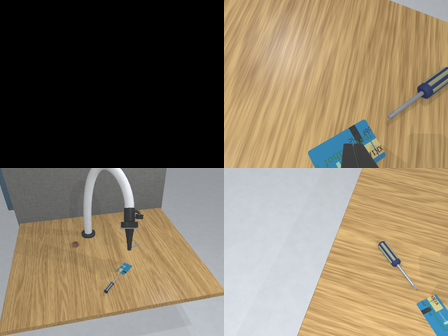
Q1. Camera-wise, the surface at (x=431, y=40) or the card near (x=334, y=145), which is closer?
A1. card near (x=334, y=145)

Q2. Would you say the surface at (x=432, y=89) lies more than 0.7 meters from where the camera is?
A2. Nope.

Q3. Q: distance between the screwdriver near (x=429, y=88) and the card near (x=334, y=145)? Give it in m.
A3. 0.15

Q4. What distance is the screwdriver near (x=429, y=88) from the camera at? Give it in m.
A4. 0.32

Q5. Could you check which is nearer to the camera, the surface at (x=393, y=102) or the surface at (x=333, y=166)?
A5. surface at (x=333, y=166)

